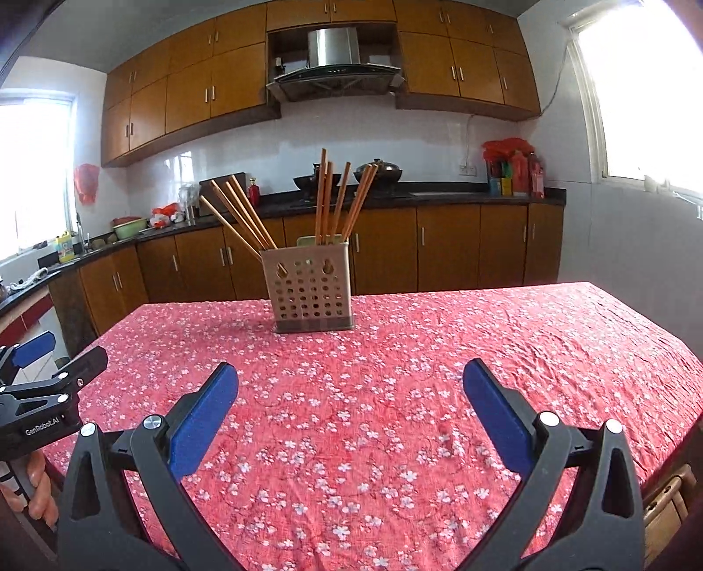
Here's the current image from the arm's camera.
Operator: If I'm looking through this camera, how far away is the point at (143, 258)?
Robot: 1.50m
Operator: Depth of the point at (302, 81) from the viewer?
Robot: 1.34m
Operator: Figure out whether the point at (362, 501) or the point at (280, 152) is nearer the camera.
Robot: The point at (362, 501)
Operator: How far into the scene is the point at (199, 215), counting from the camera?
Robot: 1.90m
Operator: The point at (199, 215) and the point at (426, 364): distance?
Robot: 2.15m
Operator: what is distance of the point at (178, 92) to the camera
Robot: 1.28m
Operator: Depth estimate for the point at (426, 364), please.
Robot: 0.33m
